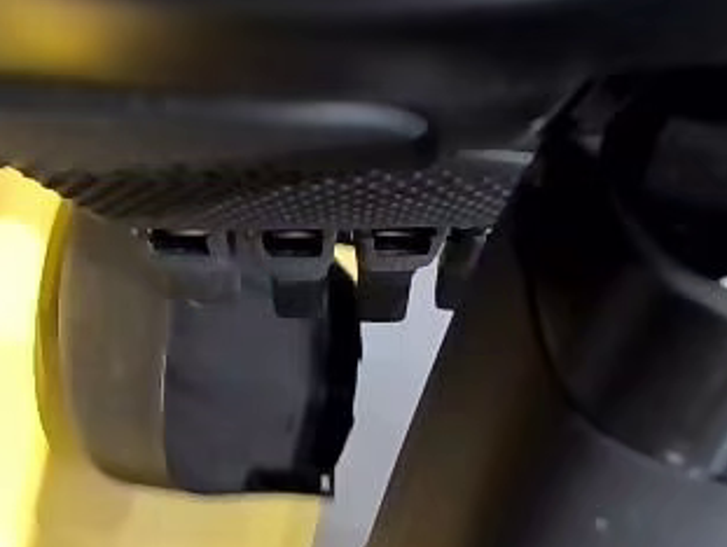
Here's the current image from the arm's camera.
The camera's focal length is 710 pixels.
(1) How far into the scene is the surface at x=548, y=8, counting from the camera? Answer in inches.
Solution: 1.7 inches
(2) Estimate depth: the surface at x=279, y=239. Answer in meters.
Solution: 0.123 meters
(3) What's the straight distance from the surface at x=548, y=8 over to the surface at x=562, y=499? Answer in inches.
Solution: 1.3 inches
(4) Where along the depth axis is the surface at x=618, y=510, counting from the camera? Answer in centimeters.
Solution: 5.2 centimeters
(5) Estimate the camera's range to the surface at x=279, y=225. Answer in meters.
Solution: 0.098 meters
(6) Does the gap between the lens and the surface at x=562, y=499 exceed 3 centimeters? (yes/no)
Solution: yes
